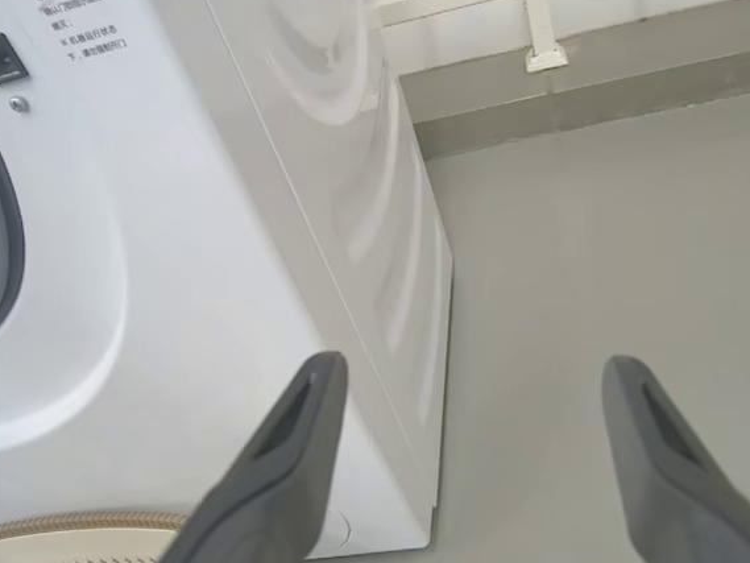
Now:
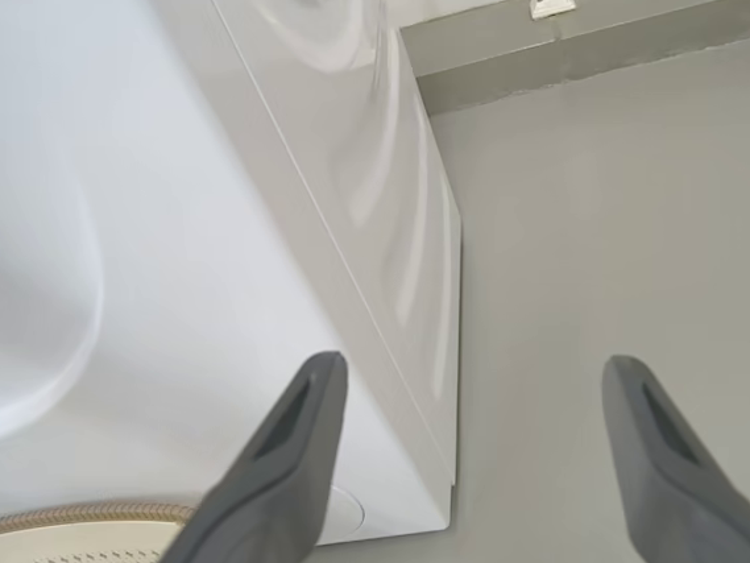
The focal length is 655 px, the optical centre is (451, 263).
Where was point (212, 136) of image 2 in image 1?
[232, 184]
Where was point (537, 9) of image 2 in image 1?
[531, 64]
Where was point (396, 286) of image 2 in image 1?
[386, 319]
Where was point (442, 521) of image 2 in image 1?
[423, 540]
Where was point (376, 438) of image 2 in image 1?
[363, 457]
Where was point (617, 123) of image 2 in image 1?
[603, 172]
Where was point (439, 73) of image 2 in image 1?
[436, 120]
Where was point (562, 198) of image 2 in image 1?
[548, 241]
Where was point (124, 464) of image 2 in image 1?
[129, 475]
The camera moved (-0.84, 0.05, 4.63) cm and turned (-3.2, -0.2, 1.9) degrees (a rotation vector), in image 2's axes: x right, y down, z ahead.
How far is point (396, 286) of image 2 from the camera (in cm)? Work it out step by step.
Match in image 1: (386, 319)
Lens distortion: small
Without the rotation = (386, 319) rotated by (3.2, 0.2, -1.9) degrees = (390, 284)
Shift in x = 390 - 396 = -6 px, too small to triangulate
Depth ≈ 47.6 cm
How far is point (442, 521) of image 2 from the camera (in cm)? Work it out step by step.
Match in image 1: (423, 540)
Lens distortion: small
Without the rotation = (423, 540) rotated by (3.2, 0.2, -1.9) degrees = (434, 499)
Shift in y = 499 - 521 = -22 px
Pixels from centre = 499 - 263 = 236 px
Depth = (focal length × move down - pixels from centre × move ahead) / shift = (655 × 0.05 - 236 × 4.63) / (-22) = (32.75 - 1092.68) / (-22) = -1059.93 / (-22) = 48.2 cm
